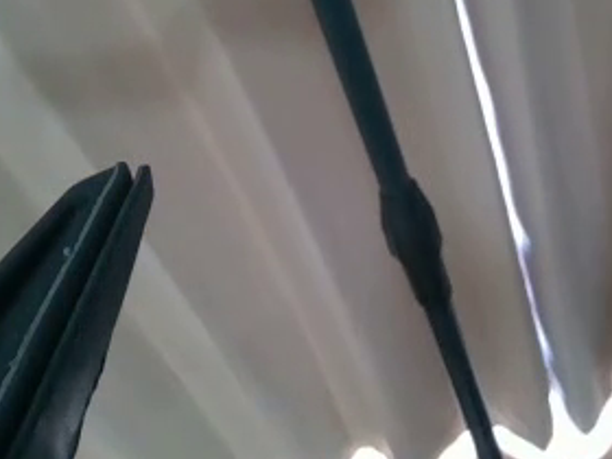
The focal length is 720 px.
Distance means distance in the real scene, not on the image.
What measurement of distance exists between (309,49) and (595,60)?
281 millimetres

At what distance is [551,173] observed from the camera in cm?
74.6

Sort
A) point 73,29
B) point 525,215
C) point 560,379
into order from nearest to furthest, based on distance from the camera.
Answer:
point 73,29 < point 525,215 < point 560,379

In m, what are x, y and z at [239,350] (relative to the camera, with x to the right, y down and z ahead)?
(-0.083, 0.153, 0.913)

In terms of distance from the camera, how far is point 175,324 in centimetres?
86.9

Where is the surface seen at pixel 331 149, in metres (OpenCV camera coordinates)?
(0.026, -0.081, 0.716)

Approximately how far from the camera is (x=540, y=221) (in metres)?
0.786

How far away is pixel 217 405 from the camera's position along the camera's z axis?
1.005m

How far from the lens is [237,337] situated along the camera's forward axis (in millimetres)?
897

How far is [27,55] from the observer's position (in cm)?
62.0

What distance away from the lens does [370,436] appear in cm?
110.4

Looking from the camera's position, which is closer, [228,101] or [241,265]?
[228,101]

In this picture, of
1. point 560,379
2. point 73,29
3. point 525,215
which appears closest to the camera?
point 73,29

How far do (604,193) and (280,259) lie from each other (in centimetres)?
37.7

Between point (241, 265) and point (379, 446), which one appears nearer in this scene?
point (241, 265)

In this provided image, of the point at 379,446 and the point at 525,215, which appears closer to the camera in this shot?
the point at 525,215

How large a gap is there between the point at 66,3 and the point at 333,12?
0.372 metres

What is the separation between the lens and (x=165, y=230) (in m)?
0.766

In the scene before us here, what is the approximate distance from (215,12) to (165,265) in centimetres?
30.5

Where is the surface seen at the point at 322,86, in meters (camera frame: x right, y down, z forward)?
(0.016, -0.135, 0.670)

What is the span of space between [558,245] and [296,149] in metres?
0.341

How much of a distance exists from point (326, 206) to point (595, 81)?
0.301 m

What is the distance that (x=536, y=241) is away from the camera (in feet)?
2.644
